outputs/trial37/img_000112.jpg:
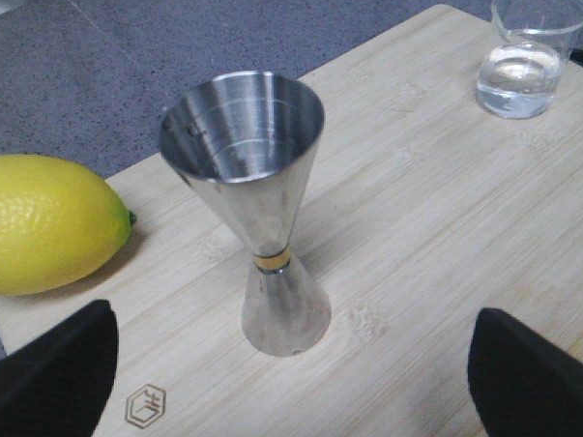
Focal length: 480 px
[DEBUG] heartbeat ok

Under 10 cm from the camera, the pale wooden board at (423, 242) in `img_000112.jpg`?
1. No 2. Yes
1
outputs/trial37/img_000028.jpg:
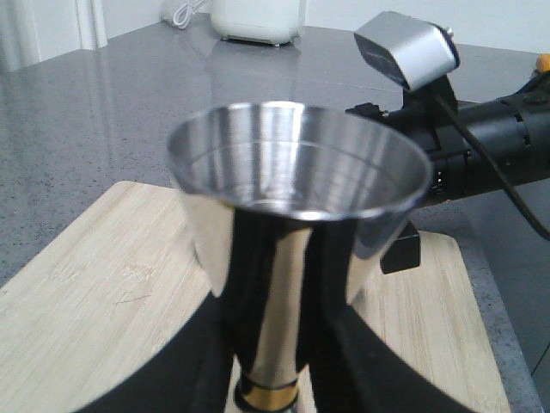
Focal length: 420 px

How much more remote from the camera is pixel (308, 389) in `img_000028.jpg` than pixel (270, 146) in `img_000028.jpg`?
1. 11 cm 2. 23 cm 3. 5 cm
1
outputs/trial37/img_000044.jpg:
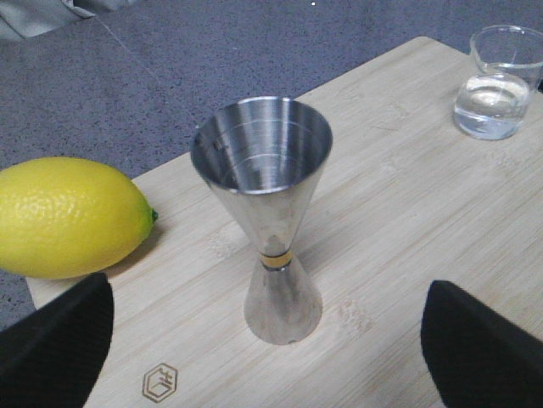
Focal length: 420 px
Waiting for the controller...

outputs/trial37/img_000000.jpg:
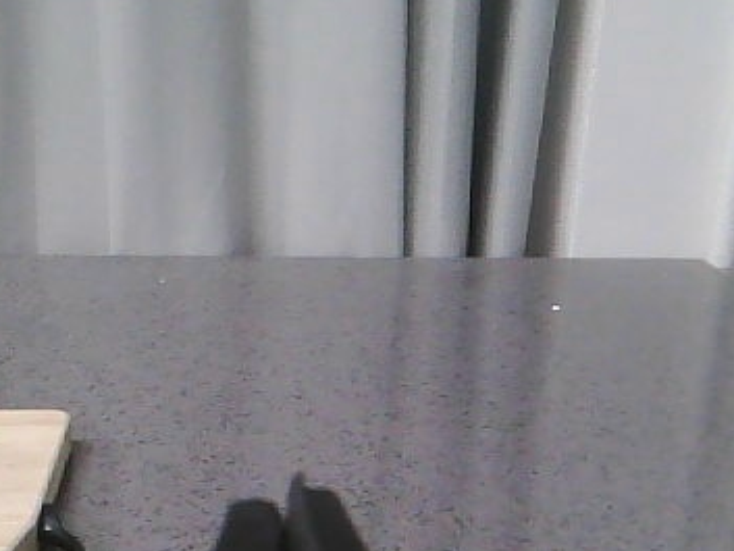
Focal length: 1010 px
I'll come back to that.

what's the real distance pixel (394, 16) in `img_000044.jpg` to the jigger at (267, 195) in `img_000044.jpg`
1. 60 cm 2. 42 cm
2
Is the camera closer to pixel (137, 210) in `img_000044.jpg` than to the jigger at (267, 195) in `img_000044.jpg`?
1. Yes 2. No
2
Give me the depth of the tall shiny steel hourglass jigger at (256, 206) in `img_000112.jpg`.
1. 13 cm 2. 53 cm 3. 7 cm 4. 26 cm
1
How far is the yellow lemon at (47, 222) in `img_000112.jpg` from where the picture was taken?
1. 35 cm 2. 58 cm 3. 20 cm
3
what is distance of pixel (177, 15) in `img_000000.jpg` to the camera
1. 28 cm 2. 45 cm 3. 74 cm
3
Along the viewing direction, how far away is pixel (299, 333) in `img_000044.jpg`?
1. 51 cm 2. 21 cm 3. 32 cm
2
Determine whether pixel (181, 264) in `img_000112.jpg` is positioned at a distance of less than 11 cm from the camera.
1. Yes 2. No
2
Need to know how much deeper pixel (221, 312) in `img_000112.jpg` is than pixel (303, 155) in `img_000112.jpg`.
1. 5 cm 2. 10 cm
2
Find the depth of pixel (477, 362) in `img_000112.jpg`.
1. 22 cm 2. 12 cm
2
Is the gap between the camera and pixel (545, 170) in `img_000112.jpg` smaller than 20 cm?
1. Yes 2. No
2
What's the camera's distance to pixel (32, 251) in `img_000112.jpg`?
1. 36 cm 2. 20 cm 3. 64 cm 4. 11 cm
2
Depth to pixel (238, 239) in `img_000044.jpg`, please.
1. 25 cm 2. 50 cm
1
